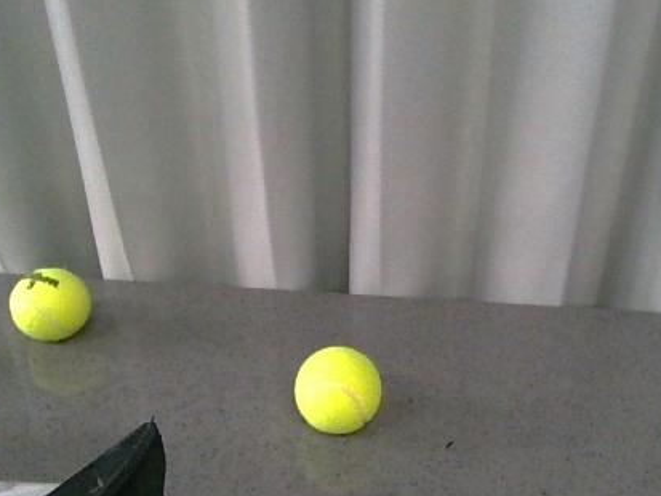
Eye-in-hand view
**Question:** What's the depth to the spot at pixel (2, 116)? No need to be exact. Write numbers in words.
**Answer:** Sixty-eight centimetres

**Question:** What depth does the camera see the spot at pixel (349, 269) at? No need to be exact. Write numbers in words.
**Answer:** Seventy-one centimetres

**Question:** Estimate how far from the lens the spot at pixel (418, 220) is. No need to be exact. Write numbers in words.
**Answer:** Sixty-six centimetres

**Question:** What's the depth of the spot at pixel (202, 60) in this frame? No need to be exact. Write numbers in words.
**Answer:** Sixty-four centimetres

**Question:** How far is the spot at pixel (418, 220) located from the spot at pixel (440, 34)? No need to be exact. Write numbers in words.
**Answer:** Eighteen centimetres

**Question:** How far is the spot at pixel (440, 34) from me, looking through this camera? No need to be exact. Write numbers in words.
**Answer:** Fifty-eight centimetres

**Question:** Tell me the distance from the viewpoint to the spot at pixel (572, 308). No need to be exact. Write numbers in words.
**Answer:** Sixty-eight centimetres

**Question:** what is distance of the spot at pixel (15, 469) to the camera
No need to be exact. Write numbers in words.
**Answer:** Forty-seven centimetres

